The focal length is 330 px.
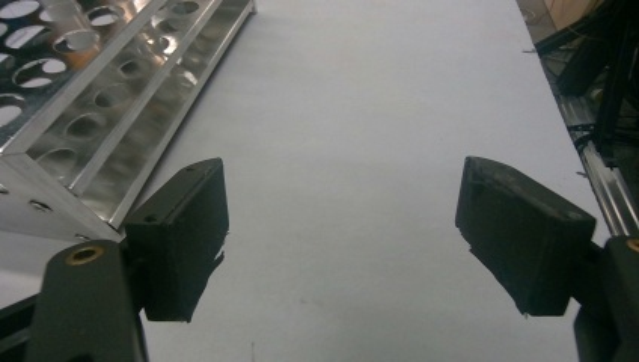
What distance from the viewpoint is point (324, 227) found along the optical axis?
16.9cm

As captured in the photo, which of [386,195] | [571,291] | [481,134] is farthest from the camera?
[481,134]

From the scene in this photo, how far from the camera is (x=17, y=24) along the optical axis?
0.15 meters

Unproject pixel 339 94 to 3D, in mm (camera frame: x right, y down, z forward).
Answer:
(15, -62, 232)

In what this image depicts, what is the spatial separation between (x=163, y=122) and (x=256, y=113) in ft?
0.19

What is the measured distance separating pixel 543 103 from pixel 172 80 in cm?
24.4

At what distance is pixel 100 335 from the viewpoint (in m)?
0.05

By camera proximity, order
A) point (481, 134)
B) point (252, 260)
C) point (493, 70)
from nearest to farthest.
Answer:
point (252, 260) < point (481, 134) < point (493, 70)

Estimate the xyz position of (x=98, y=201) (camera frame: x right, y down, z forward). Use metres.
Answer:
(-0.111, 0.010, 0.165)

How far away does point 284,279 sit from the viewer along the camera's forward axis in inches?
6.05

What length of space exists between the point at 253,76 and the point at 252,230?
0.13m

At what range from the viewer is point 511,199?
0.261ft

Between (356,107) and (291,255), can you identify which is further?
(356,107)

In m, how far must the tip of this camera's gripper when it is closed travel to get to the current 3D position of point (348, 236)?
0.06

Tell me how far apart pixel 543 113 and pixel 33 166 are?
0.27 meters

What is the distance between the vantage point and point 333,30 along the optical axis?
28.2 centimetres

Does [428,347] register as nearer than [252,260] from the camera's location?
Yes

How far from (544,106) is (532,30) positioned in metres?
1.62

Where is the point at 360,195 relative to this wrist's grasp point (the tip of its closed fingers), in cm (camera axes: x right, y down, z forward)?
(1.4, -0.1, 6.8)

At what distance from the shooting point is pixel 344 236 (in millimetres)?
166

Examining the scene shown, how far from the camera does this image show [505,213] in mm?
82

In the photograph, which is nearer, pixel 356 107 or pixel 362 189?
pixel 362 189

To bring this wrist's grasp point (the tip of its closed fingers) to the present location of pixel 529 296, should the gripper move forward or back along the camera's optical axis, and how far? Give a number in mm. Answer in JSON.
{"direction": "back", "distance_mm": 38}

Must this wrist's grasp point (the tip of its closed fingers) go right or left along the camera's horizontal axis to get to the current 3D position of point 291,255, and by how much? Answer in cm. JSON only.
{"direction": "left", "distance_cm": 2.2}

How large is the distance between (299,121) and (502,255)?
0.517 feet

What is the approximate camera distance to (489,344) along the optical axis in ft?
0.44

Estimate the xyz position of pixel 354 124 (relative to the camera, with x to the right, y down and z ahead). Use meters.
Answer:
(0.024, -0.037, 0.213)
